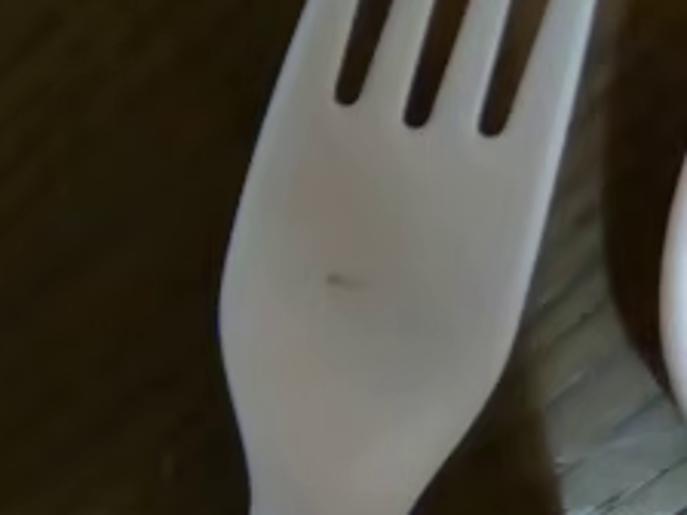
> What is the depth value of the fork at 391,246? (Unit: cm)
~9.0cm
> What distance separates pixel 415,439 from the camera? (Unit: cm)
~9.3cm
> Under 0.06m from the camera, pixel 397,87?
no
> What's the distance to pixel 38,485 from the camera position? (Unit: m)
~0.093m
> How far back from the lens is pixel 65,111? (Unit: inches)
~3.4in
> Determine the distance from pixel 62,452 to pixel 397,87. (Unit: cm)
~4.6cm
